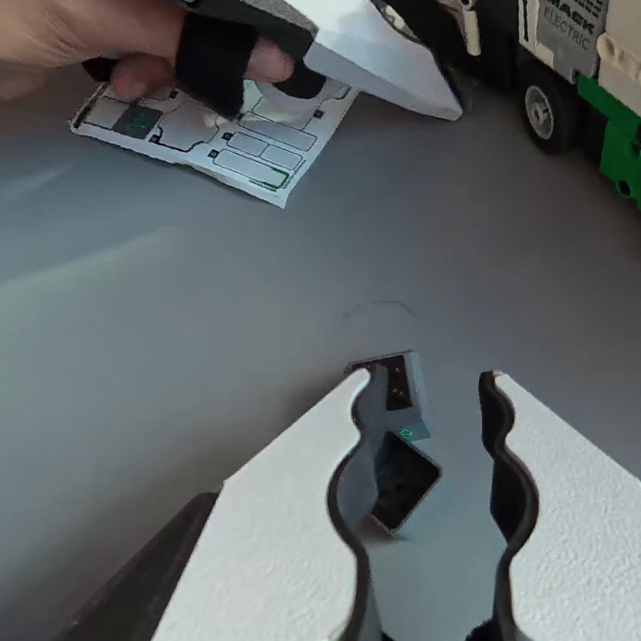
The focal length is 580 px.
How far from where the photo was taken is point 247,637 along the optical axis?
68 millimetres

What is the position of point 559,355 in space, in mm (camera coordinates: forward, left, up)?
(180, -79, -12)

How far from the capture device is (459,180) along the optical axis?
22.7 centimetres

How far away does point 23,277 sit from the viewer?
0.885 feet

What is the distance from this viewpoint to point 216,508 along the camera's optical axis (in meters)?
0.092

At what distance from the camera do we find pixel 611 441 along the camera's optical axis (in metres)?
0.161

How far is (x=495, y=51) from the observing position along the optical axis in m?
0.219

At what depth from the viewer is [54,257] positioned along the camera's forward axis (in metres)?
0.270

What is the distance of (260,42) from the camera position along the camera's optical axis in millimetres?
223

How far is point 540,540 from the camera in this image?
0.246ft
